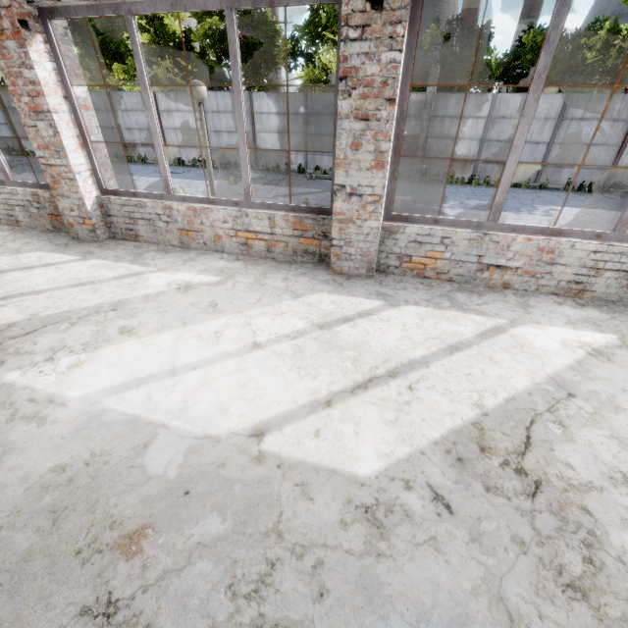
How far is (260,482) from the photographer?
6.34ft

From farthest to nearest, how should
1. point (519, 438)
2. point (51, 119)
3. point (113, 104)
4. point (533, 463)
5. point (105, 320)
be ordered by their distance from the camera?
point (113, 104) > point (51, 119) > point (105, 320) > point (519, 438) > point (533, 463)

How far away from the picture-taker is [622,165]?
46.9ft

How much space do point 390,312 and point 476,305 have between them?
1.07 meters

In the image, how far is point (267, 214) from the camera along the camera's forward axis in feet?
14.3

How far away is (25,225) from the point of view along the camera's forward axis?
5746mm

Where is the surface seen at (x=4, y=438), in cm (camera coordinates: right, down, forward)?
(-213, 85, 216)

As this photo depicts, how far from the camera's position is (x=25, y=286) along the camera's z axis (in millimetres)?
3957

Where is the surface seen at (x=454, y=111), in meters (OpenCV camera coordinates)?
(6.65, -9.57, 14.84)

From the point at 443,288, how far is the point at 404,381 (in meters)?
1.86

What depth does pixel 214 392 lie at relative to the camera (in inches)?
99.8

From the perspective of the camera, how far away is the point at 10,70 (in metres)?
4.05

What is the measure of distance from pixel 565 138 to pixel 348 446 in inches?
744

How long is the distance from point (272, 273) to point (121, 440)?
2719 millimetres

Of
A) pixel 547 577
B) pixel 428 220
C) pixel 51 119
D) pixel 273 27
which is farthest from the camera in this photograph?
pixel 273 27

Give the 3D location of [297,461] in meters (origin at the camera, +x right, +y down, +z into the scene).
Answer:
(-0.11, 0.96, 2.05)

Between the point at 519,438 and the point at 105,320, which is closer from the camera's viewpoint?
the point at 519,438

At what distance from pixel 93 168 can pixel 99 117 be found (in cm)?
2040

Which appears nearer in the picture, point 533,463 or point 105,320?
point 533,463

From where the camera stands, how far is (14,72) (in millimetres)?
4051

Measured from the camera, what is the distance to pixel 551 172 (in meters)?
15.1

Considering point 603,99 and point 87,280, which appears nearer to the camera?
point 87,280

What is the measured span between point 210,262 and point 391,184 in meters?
2.71
